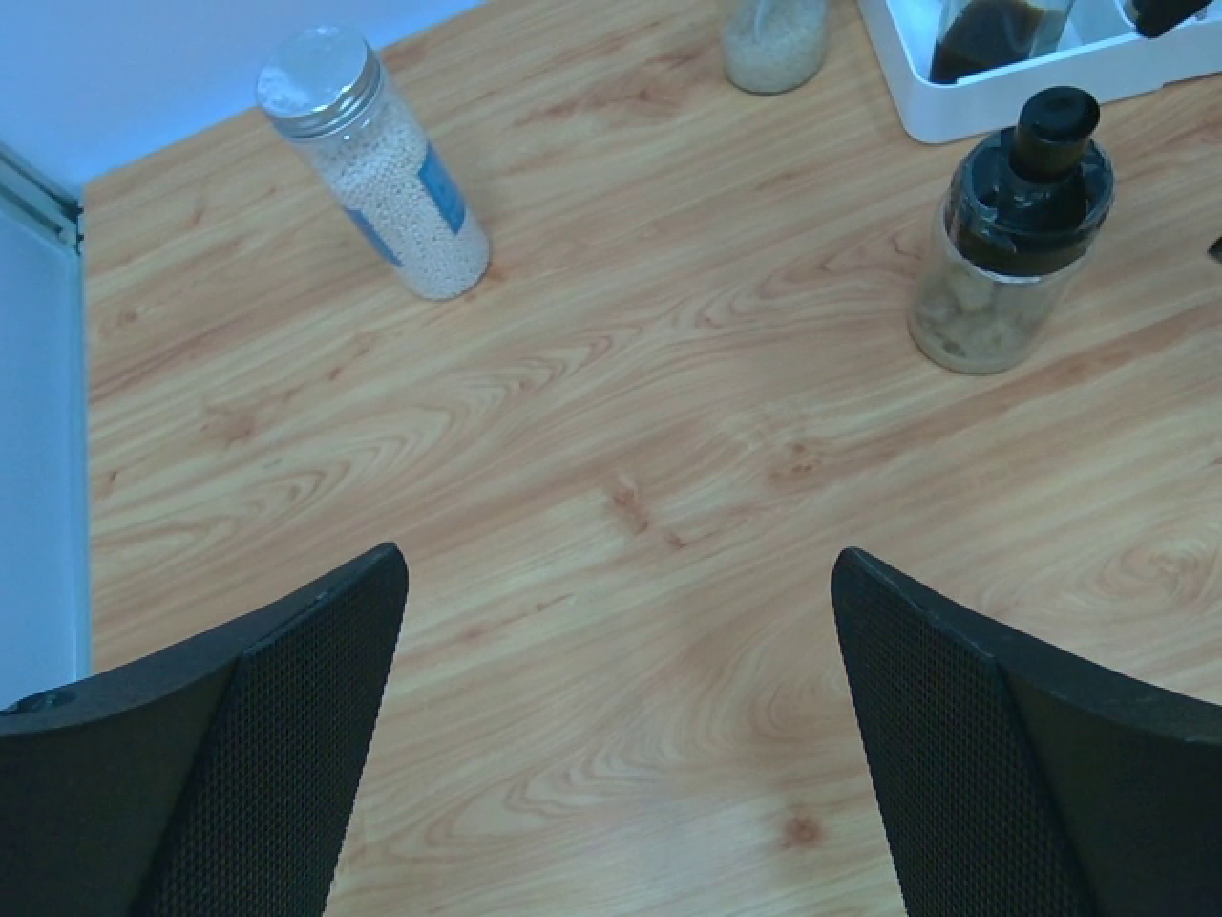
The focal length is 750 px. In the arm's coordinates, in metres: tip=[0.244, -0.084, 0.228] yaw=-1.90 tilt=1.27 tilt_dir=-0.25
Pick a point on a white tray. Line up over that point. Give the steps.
White tray: pixel (1104, 58)
Going straight down, the gripper lands at: (730, 687)
Gap right in the image ~ 0.211 m
Gap up in the image ~ 0.305 m
Image right, in the arm's axes = (cos(yaw), sin(yaw)) = (cos(-1.90), sin(-1.90)) = (-0.323, -0.946)
Image up, in the arm's axes = (-sin(yaw), cos(yaw)) = (0.946, -0.323)
Move = gap right * image right + gap up * image up = 0.211 * (-0.323, -0.946) + 0.305 * (0.946, -0.323) = (0.220, -0.298) m
Target = tip + move = (0.244, -0.084) + (0.220, -0.298) = (0.464, -0.382) m
Length of the move = sqrt(0.220**2 + (-0.298)**2) = 0.370 m
Lined up already (within 0.02 m)? 0.370 >= 0.02, so no
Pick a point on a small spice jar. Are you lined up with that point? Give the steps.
Small spice jar: pixel (774, 39)
Going straight down, the gripper lands at: (730, 687)
Gap right in the image ~ 0.047 m
Gap up in the image ~ 0.360 m
Image right, in the arm's axes = (cos(yaw), sin(yaw)) = (cos(-1.90), sin(-1.90)) = (-0.323, -0.946)
Image up, in the arm's axes = (-sin(yaw), cos(yaw)) = (0.946, -0.323)
Move = gap right * image right + gap up * image up = 0.047 * (-0.323, -0.946) + 0.360 * (0.946, -0.323) = (0.325, -0.161) m
Target = tip + move = (0.244, -0.084) + (0.325, -0.161) = (0.569, -0.245) m
Length of the move = sqrt(0.325**2 + (-0.161)**2) = 0.363 m
Lined up (within 0.02 m)? 0.363 >= 0.02, so no
